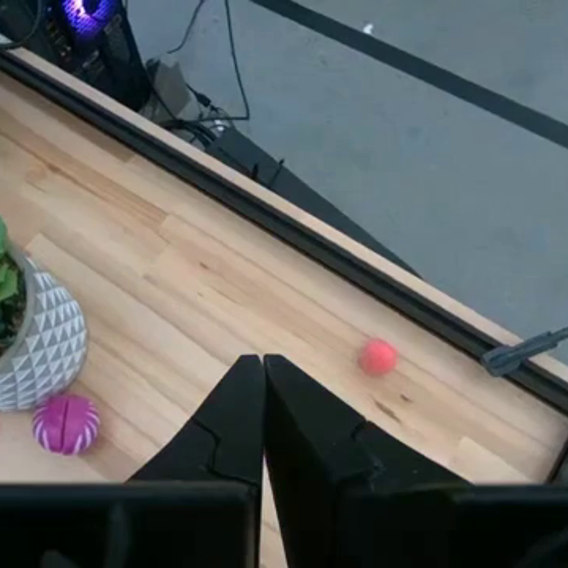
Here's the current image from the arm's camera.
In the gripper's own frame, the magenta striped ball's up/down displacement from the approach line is twenty centimetres down.
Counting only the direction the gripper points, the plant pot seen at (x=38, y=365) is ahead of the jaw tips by twenty-six centimetres.
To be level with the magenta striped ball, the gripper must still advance twenty-seven centimetres.
